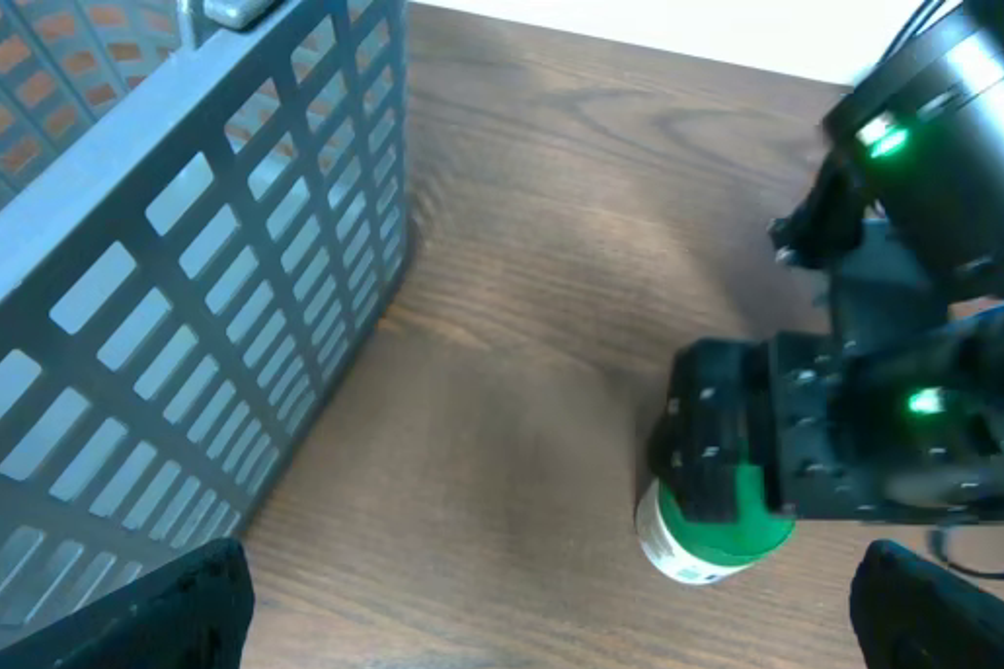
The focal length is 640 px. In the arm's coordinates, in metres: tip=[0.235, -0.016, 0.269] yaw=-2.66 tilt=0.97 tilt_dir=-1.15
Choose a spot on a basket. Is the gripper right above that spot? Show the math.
Basket: at (162, 217)
Where the gripper would land: (496, 667)
Error right in the picture ≈ -0.105 m
Error up in the picture ≈ 0.102 m
Picture right, in the arm's axes = (cos(yaw), sin(yaw)) = (cos(-2.66), sin(-2.66)) = (-0.886, -0.463)
Picture up, in the arm's axes = (-sin(yaw), cos(yaw)) = (0.463, -0.886)
Move = error right * picture right + error up * picture up = -0.105 * (-0.886, -0.463) + 0.102 * (0.463, -0.886) = (0.140, -0.042) m
Goal = tip + move = (0.235, -0.016) + (0.140, -0.042) = (0.375, -0.058) m
Length of the move = sqrt(0.140^2 + (-0.042)^2) = 0.146 m
Lined up (within 0.02 m)? 0.146 >= 0.02, so no
